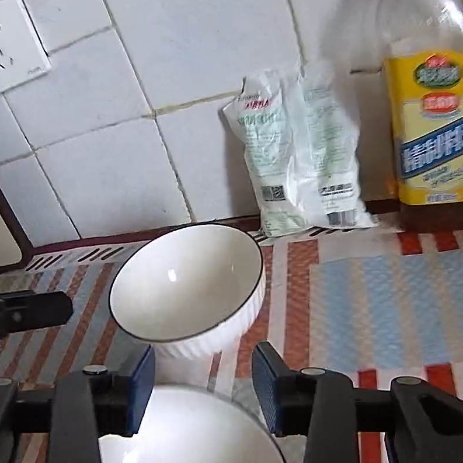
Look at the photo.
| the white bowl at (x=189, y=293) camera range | 365 mm |
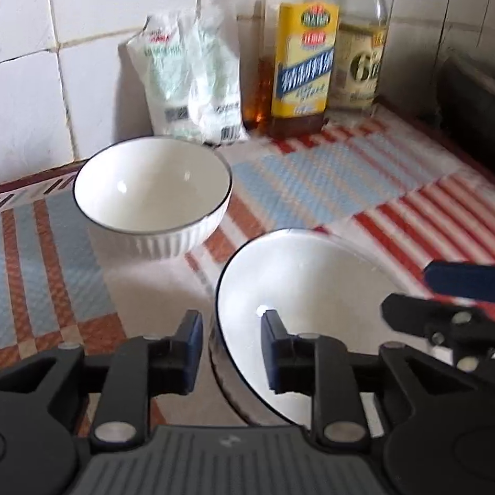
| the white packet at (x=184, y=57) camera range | 371 mm |
